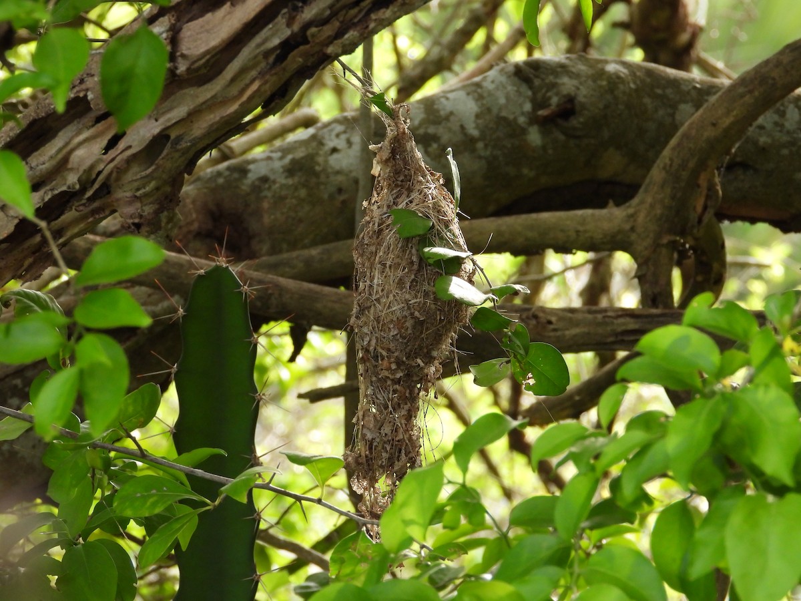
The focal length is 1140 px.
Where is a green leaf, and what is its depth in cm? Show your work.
Location: (133, 75)
Edge pixels: (121, 131), (143, 25)
Span in the image = √((143 − 121)² + (131 − 25)²) = 108 px
Actual span ≈ 5.3 cm
Distance = focal length × actual span ÷ span in the image = 1140 × 5.3 ÷ 108 = 55.9 cm
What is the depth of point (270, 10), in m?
0.783
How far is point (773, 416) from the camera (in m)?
0.517
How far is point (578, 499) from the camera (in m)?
0.553
